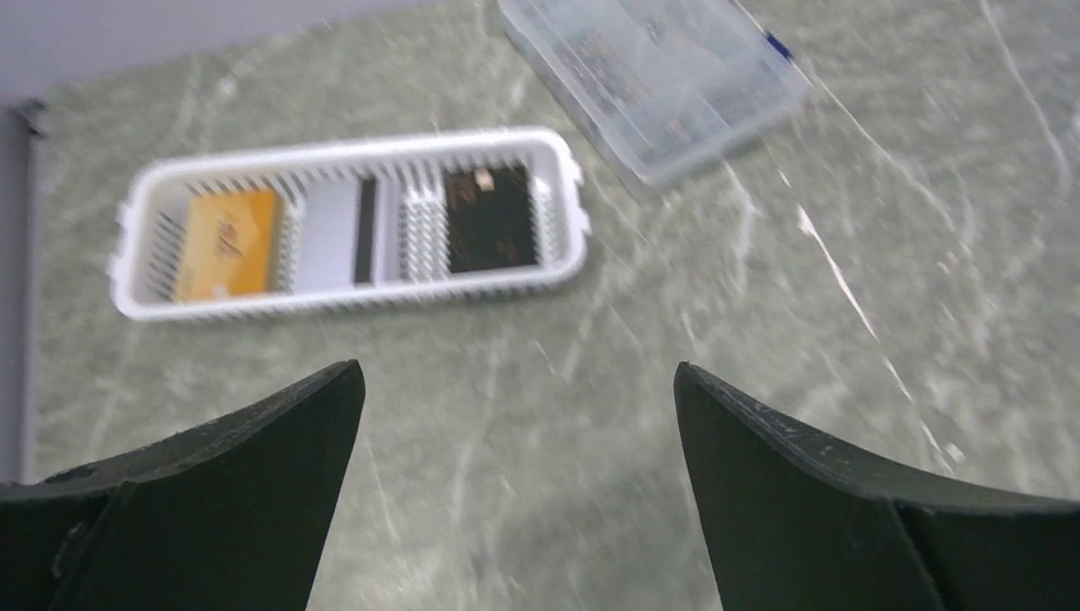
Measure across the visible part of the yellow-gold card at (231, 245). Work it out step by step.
True span ≈ 5.9 cm
Opposite edges: (184, 245), (275, 245)
Span in pixels = 275 − 184 = 91 px
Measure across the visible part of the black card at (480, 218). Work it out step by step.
True span ≈ 5.3 cm
Opposite edges: (449, 222), (531, 214)
Span in pixels = √((531 − 449)² + (222 − 214)²) = 82 px
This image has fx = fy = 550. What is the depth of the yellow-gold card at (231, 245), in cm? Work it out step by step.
Depth = focal length × true span / span in pixels = 550 × 5.9 / 91 = 35.7 cm
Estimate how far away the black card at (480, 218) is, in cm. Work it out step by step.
Depth = focal length × true span / span in pixels = 550 × 5.3 / 82 = 35.5 cm
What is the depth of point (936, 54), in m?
0.429
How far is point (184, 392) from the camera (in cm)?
33.2
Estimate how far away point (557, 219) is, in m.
0.352
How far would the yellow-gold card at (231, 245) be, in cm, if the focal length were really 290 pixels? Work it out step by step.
Depth = focal length × true span / span in pixels = 290 × 5.9 / 91 = 18.8 cm
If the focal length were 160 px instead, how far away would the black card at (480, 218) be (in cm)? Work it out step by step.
Depth = focal length × true span / span in pixels = 160 × 5.3 / 82 = 10.3 cm
